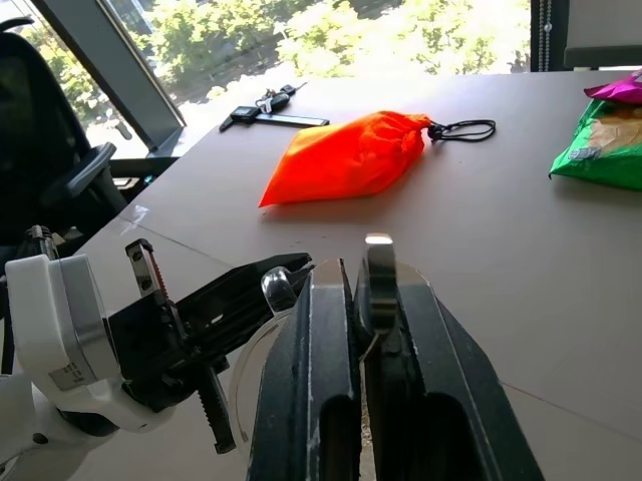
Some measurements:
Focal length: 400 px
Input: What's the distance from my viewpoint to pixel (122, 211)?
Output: 66.5 cm
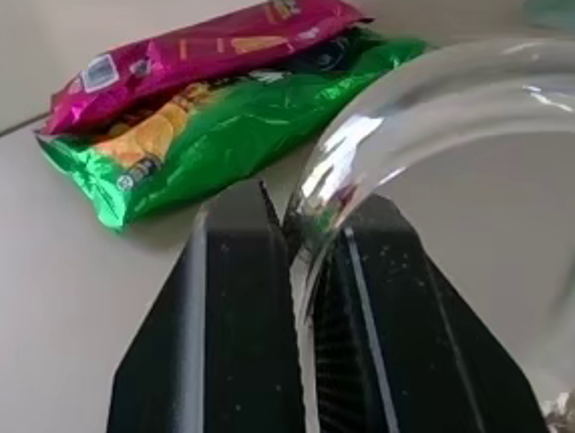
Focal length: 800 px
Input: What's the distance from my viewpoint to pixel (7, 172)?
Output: 45.5 cm
